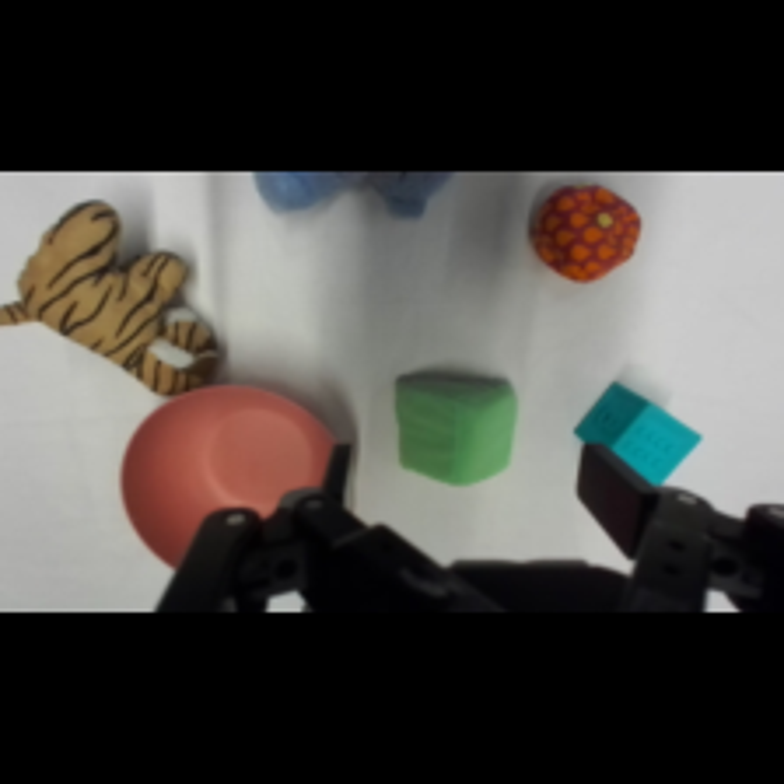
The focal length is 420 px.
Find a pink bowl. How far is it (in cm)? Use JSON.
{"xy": [218, 474], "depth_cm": 37.2}
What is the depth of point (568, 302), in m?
0.337
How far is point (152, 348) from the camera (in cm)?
29.0
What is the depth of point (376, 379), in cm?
35.2
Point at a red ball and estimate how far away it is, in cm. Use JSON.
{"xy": [586, 232], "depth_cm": 27.4}
